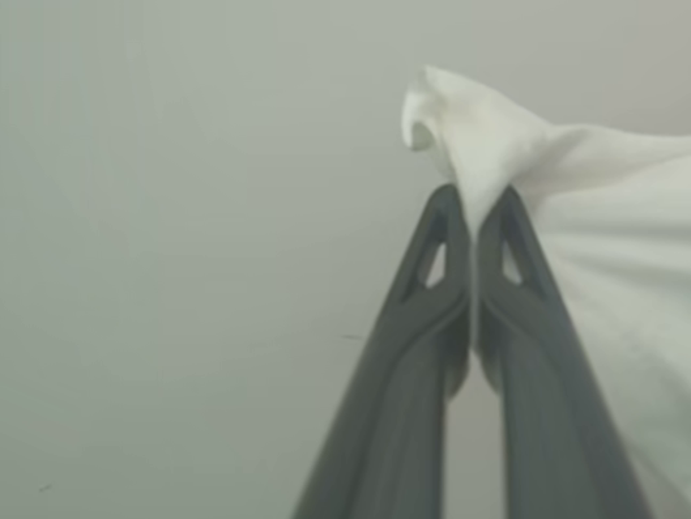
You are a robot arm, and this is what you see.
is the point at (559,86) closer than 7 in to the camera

No

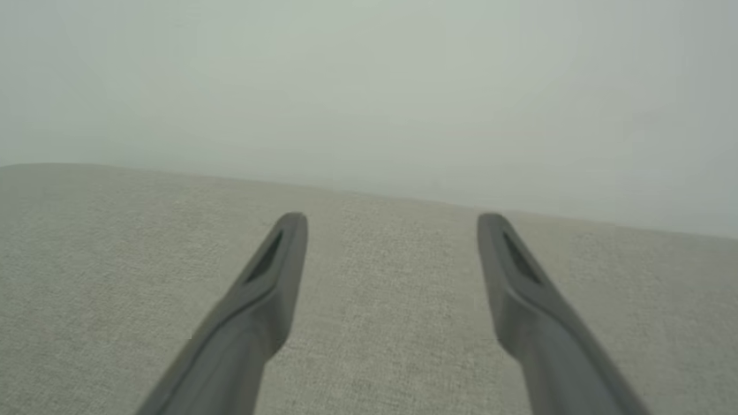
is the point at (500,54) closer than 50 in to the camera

Yes

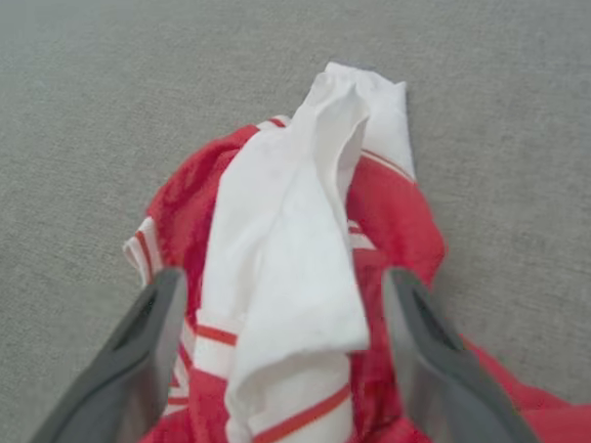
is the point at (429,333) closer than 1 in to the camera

No

